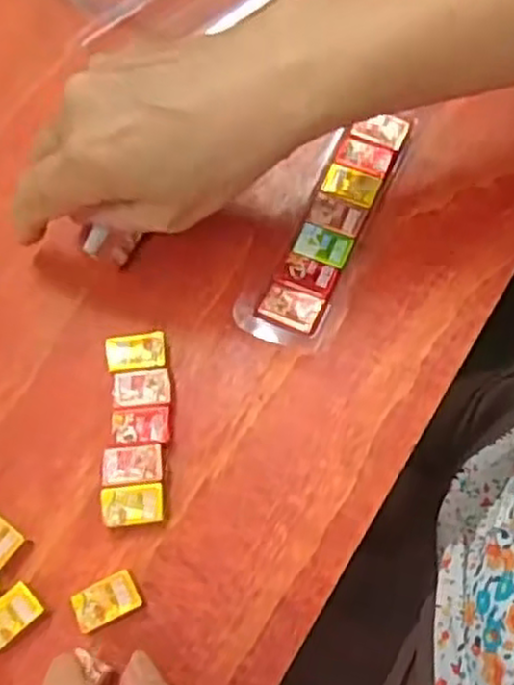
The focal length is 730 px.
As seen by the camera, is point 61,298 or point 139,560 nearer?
point 139,560

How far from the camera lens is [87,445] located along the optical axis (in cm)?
32.9

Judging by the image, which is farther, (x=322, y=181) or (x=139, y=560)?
(x=322, y=181)

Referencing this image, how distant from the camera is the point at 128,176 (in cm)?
29.2

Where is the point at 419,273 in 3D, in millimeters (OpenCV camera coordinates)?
(76, -31, 341)

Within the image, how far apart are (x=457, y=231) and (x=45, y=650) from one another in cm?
25.8

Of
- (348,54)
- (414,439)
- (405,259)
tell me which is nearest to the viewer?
(348,54)

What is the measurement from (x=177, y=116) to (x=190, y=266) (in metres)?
0.084

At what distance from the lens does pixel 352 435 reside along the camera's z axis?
31.5cm

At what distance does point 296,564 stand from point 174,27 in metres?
0.286

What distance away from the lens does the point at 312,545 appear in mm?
298

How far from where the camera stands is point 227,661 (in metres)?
0.284

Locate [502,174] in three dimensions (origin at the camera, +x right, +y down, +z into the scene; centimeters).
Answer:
(11.9, -8.0, 35.4)

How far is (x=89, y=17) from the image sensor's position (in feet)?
1.359

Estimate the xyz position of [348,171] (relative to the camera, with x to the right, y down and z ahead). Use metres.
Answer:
(0.045, -0.079, 0.356)

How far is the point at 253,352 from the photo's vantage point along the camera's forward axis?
1.098 feet

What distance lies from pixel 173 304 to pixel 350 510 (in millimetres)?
125

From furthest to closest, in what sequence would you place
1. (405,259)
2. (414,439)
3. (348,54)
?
(405,259) > (414,439) > (348,54)

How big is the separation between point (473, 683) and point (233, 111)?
0.267 m

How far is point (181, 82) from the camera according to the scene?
0.284 meters

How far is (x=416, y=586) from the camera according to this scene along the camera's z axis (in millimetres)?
359

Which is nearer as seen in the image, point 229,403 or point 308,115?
point 308,115

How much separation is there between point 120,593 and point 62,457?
0.224ft
